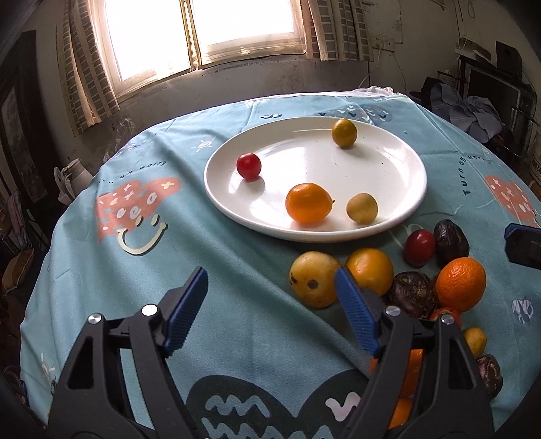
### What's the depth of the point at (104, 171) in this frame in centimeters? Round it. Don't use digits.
Thirty-four centimetres

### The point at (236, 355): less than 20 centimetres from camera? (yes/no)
Yes

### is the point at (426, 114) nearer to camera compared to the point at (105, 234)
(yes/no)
No

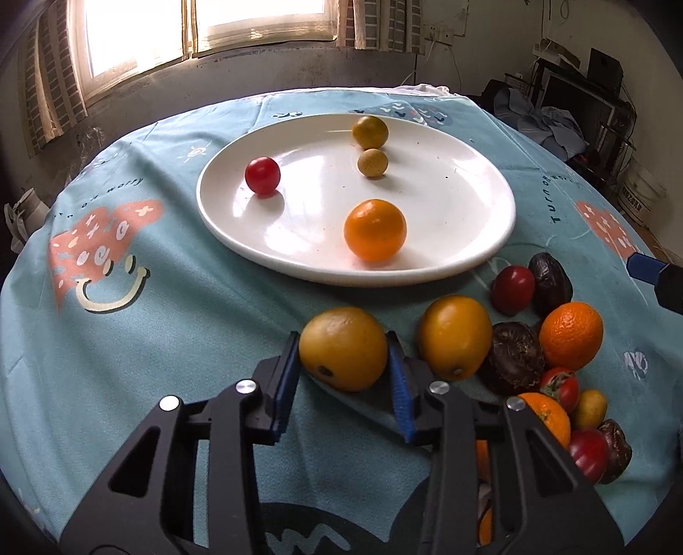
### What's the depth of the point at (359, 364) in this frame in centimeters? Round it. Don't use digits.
Ten centimetres

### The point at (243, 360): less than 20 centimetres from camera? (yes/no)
Yes

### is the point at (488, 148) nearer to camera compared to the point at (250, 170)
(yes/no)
No

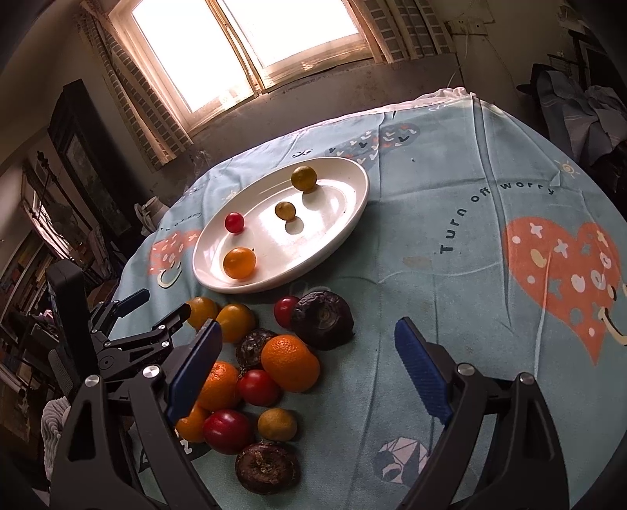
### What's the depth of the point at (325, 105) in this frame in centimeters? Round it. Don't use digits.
Ninety-four centimetres

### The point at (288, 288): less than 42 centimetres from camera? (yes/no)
Yes

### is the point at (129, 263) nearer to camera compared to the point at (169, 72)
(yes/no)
Yes

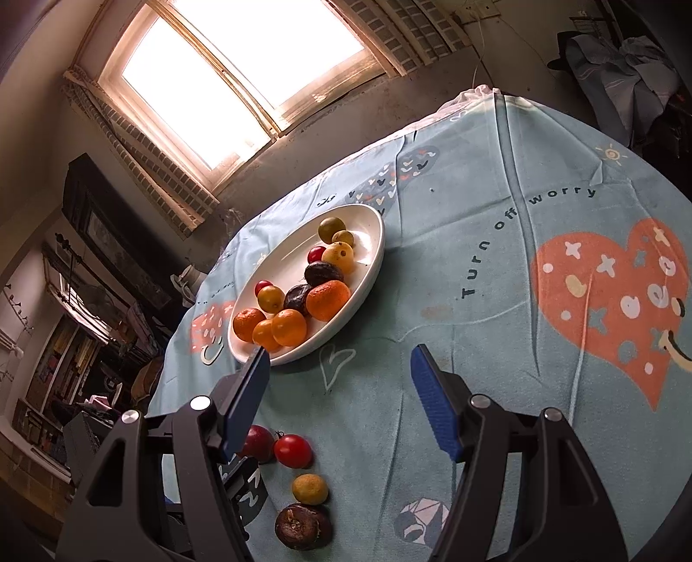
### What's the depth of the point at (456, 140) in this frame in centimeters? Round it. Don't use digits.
Thirty-four centimetres

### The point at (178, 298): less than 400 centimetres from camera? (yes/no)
Yes

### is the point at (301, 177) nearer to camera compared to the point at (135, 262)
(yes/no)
Yes

